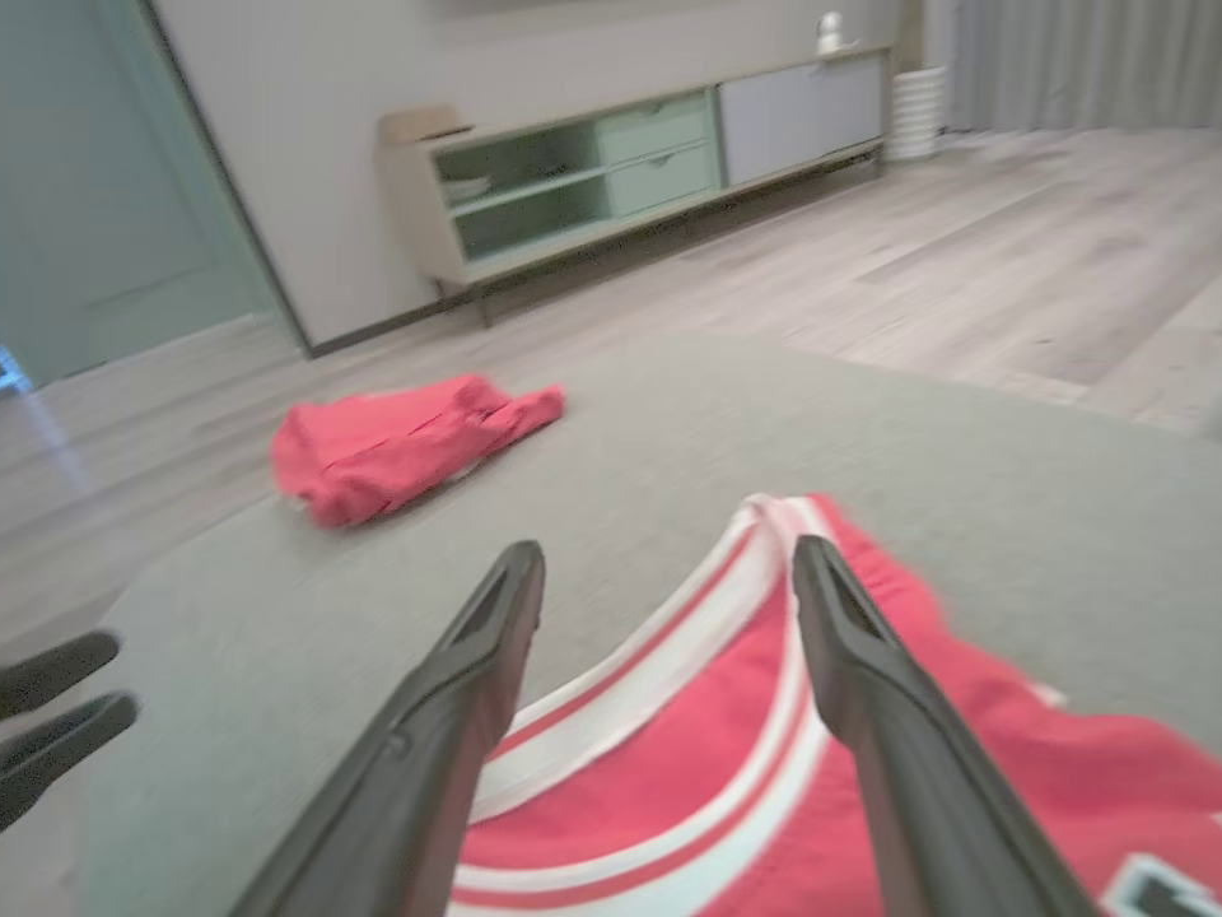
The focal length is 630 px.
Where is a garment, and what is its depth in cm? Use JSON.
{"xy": [362, 450], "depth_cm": 34.8}
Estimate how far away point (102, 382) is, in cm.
222.9
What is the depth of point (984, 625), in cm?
20.4
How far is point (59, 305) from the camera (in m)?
2.172
